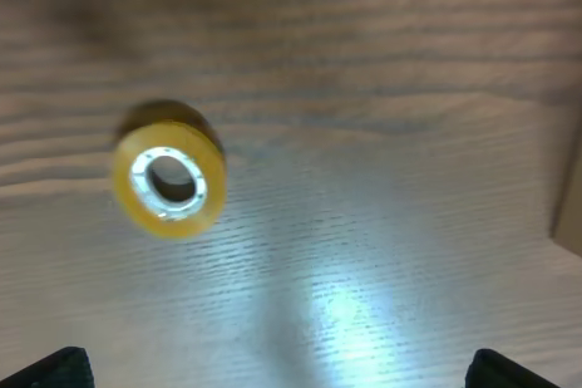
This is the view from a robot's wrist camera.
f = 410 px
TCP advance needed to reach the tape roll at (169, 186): 129 millimetres
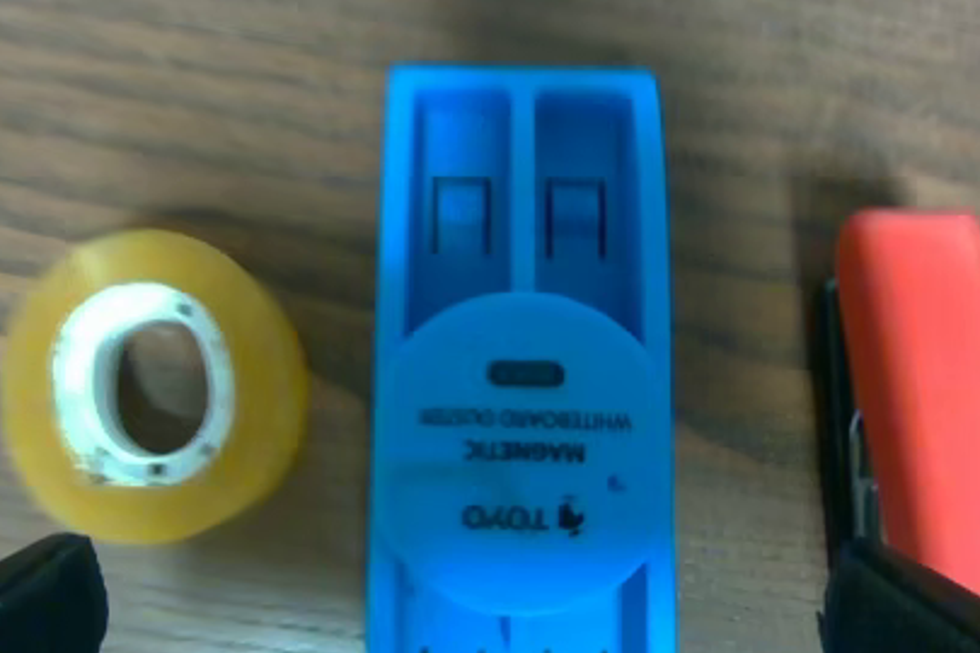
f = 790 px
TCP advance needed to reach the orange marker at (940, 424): 34 millimetres
